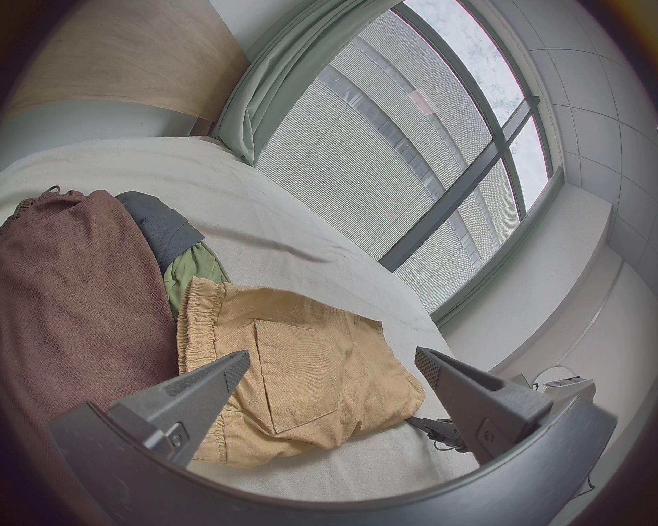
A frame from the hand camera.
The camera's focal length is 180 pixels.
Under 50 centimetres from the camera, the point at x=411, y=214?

No.

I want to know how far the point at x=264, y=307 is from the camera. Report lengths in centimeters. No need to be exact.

20 centimetres.

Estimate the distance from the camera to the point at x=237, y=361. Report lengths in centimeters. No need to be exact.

8 centimetres.

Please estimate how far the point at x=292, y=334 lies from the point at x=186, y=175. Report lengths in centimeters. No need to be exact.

48 centimetres.

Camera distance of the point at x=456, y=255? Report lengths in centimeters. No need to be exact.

149 centimetres.

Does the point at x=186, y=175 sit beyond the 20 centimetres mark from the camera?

Yes.

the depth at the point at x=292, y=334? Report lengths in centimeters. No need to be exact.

23 centimetres.

